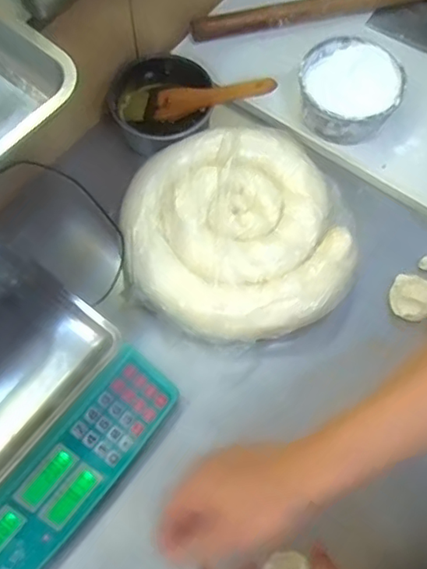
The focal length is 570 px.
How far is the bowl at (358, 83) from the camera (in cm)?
76.7
